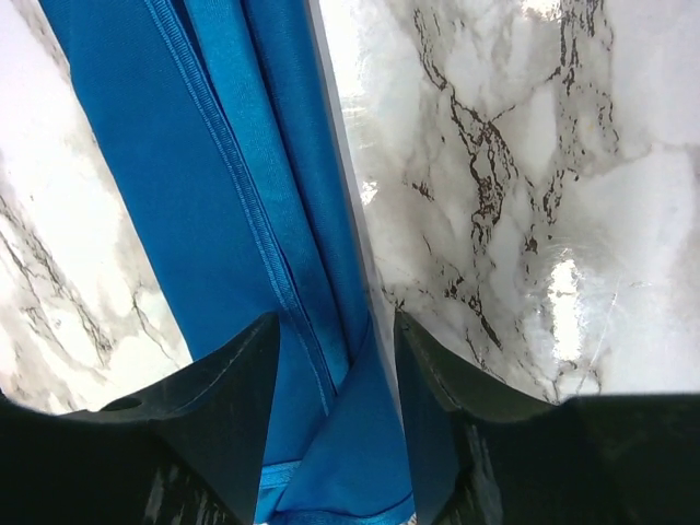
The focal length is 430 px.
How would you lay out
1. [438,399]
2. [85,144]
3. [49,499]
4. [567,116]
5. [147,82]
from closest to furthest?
[49,499] < [438,399] < [567,116] < [147,82] < [85,144]

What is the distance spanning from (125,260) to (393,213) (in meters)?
0.124

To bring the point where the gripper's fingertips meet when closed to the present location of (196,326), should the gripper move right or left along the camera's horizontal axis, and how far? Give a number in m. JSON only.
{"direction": "left", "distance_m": 0.057}

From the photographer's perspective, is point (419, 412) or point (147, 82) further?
point (147, 82)

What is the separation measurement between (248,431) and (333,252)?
60mm

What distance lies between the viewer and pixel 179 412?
0.067 meters

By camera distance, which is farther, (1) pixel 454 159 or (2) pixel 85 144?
(2) pixel 85 144

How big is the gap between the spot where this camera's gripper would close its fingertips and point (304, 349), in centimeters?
1.7

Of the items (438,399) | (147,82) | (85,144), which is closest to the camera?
(438,399)

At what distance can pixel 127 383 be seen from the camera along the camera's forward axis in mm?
222

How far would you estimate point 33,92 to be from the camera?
0.168 meters

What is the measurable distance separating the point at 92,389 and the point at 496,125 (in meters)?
0.244

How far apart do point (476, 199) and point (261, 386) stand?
0.082 metres

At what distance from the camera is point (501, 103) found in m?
0.115

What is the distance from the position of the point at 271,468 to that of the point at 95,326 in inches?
4.53

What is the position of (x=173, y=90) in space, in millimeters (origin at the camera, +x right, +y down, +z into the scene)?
(-56, -55, 134)

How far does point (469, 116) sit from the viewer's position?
11.9cm

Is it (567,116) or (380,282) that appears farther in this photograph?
(380,282)

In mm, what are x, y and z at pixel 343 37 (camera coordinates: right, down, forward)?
(-3, -65, 122)

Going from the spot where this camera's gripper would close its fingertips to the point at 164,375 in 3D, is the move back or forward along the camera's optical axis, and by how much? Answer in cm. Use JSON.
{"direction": "forward", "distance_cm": 6.0}

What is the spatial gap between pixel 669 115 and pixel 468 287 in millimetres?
69

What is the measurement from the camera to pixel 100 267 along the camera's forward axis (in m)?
0.195

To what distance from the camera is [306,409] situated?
0.164 metres

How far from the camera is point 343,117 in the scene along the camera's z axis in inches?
5.16

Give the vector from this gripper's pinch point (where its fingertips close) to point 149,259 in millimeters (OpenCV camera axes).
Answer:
(-73, -22, 17)

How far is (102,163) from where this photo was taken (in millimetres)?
170

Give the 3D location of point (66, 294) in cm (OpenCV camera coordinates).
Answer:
(-14.2, 1.5, 21.1)
